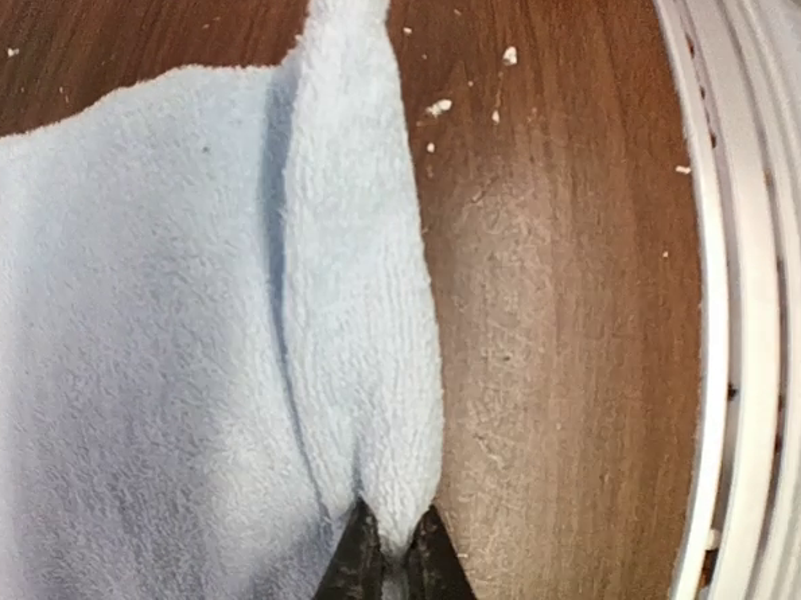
The towel @ (194, 363) sideways from the fingers: how far? Use cm. Answer: 4.4 cm to the left.
The towel @ (194, 363) — how far ahead of the fingertips along the approach axis? Use cm. Answer: 1.5 cm.
Gripper-frame vertical error to the towel @ (194, 363)? Use cm. Answer: 3.3 cm up.
